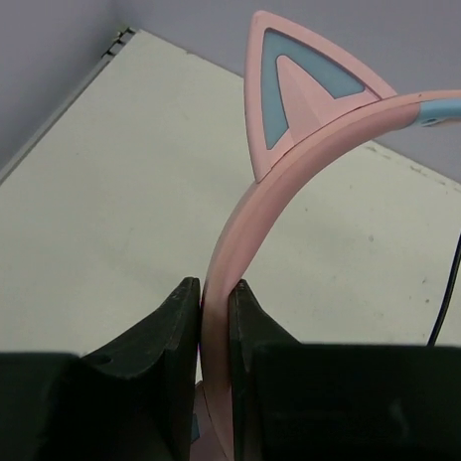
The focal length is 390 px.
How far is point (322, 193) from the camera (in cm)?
54.9
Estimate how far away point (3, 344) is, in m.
0.426
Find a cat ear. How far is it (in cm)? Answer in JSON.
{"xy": [302, 81], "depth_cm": 12.8}
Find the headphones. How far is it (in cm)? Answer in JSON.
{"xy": [316, 103], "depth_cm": 12.8}
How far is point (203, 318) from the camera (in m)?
0.125
